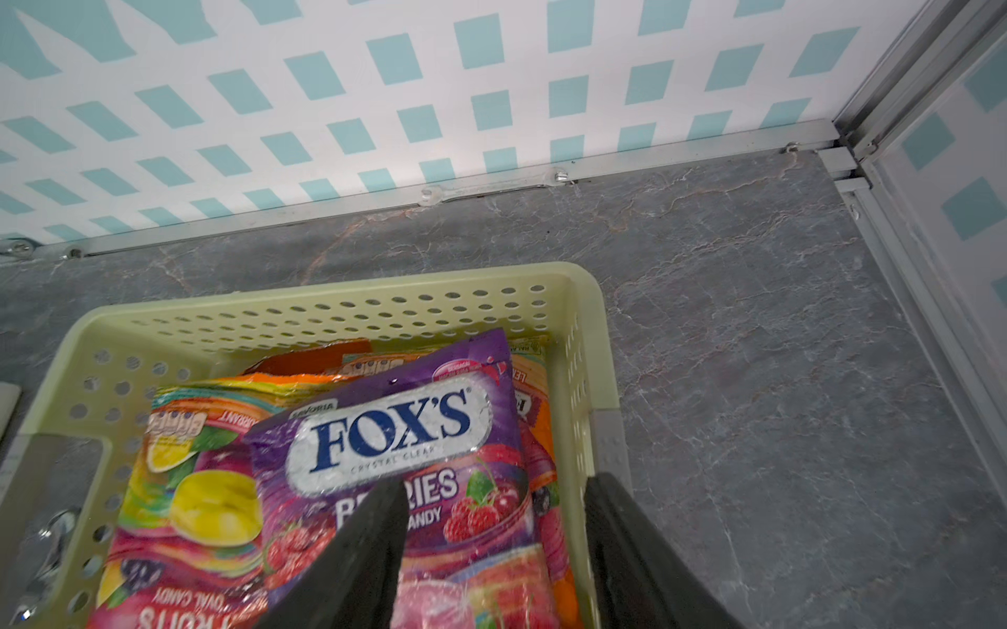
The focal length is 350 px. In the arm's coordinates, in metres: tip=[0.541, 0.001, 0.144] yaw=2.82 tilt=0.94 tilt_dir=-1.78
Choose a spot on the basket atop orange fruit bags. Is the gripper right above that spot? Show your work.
Basket atop orange fruit bags: pixel (201, 491)
Where the gripper would land: (523, 501)
Gap right in the image: about -0.165 m
Gap up in the image: about 0.002 m
Image right, in the arm's axes = (cos(yaw), sin(yaw)) = (cos(2.82), sin(2.82)) = (-0.949, 0.316)
Image up, in the arm's axes = (-sin(yaw), cos(yaw)) = (-0.316, -0.949)
Move = gap right * image right + gap up * image up = -0.165 * (-0.949, 0.316) + 0.002 * (-0.316, -0.949) = (0.156, -0.054) m
New position = tip + move = (0.541, 0.001) + (0.156, -0.054) = (0.697, -0.053) m
Distance to move = sqrt(0.156^2 + (-0.054)^2) = 0.165 m
Lined up (within 0.02 m)? 0.165 >= 0.02, so no
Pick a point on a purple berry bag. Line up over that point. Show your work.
Purple berry bag: pixel (392, 436)
Where the gripper would land: (523, 501)
Gap right in the image: about -0.060 m
Gap up in the image: about 0.025 m
Image right, in the arm's axes = (cos(yaw), sin(yaw)) = (cos(2.82), sin(2.82)) = (-0.949, 0.316)
Image up, in the arm's axes = (-sin(yaw), cos(yaw)) = (-0.316, -0.949)
Move = gap right * image right + gap up * image up = -0.060 * (-0.949, 0.316) + 0.025 * (-0.316, -0.949) = (0.049, -0.043) m
New position = tip + move = (0.541, 0.001) + (0.049, -0.043) = (0.590, -0.042) m
Distance to move = sqrt(0.049^2 + (-0.043)^2) = 0.065 m
Already lined up (within 0.02 m)? 0.065 >= 0.02, so no
